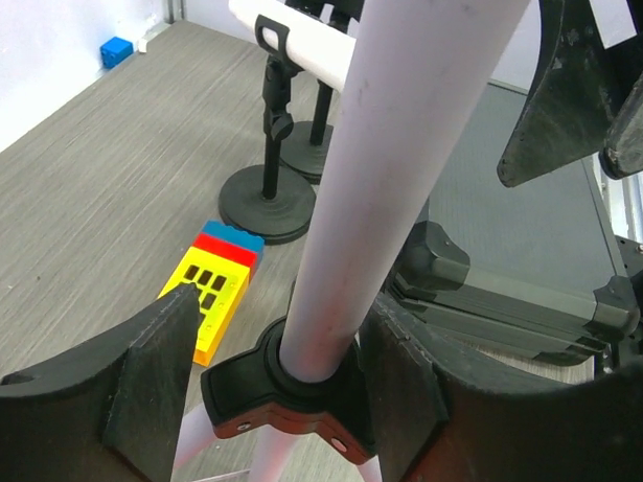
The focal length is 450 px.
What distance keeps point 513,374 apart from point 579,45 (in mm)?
231

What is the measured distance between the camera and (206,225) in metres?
0.46

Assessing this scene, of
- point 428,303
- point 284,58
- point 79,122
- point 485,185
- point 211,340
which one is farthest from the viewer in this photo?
point 79,122

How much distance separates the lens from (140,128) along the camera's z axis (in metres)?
0.58

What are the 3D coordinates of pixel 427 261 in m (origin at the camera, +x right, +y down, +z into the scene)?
(0.087, 0.017, 0.385)

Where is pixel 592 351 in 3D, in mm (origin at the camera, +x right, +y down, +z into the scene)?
(246, 101, 431)

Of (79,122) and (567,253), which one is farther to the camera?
(79,122)

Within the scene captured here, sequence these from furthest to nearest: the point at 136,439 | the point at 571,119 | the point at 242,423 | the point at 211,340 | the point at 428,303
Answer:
the point at 428,303, the point at 211,340, the point at 571,119, the point at 242,423, the point at 136,439

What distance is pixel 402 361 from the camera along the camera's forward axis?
0.10m

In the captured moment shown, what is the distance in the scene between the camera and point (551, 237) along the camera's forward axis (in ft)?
1.41

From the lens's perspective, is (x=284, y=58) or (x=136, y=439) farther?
(x=284, y=58)

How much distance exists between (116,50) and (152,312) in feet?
2.21

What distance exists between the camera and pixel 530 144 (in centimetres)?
24.6

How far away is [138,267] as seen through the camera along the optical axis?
17.72 inches

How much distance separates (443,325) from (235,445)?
218mm

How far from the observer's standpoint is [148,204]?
50.2cm

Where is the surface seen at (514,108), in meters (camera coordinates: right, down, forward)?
(0.229, -0.159, 0.557)

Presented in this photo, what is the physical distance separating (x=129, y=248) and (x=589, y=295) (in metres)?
0.43

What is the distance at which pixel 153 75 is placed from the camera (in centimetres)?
65.1

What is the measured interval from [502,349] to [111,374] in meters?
0.44

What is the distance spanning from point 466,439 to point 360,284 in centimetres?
4.0

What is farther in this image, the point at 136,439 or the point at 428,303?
the point at 428,303

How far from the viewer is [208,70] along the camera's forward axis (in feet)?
2.23
